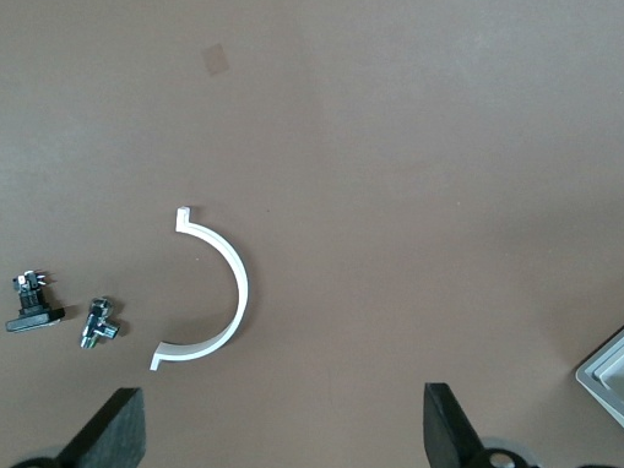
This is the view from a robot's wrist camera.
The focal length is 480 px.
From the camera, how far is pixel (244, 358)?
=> Approximately 57.5 centimetres.
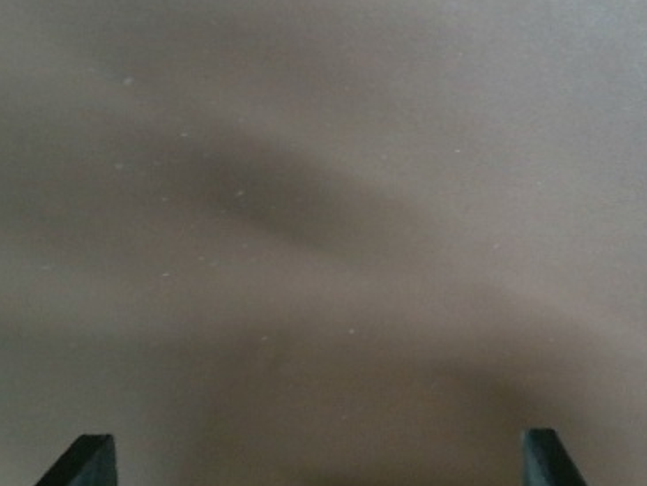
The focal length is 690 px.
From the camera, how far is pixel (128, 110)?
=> Approximately 28.0 centimetres.
